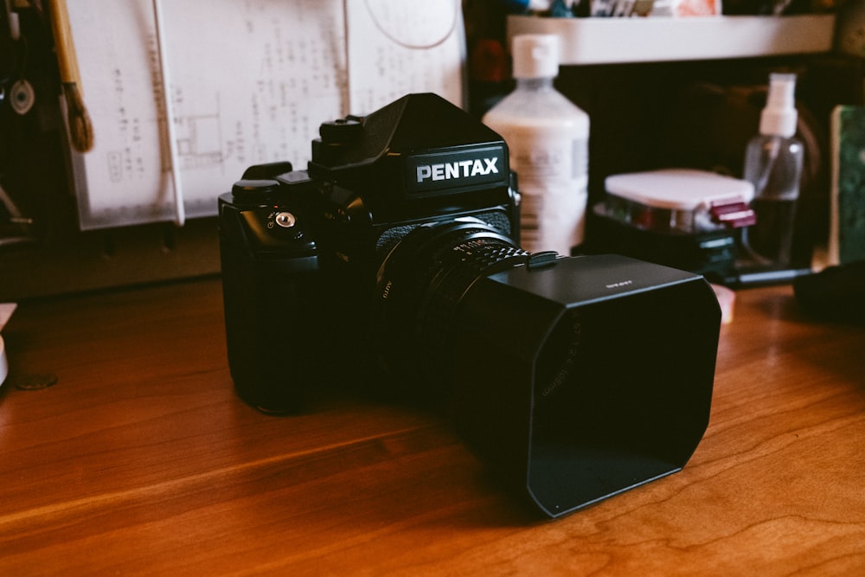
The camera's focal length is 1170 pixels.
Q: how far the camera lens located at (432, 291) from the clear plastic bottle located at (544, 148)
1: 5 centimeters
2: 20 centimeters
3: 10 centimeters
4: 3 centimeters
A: 2
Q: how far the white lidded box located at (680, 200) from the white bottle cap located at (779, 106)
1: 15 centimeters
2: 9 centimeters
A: 2
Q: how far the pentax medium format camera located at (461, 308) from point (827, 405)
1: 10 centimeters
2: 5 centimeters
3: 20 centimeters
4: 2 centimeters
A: 3
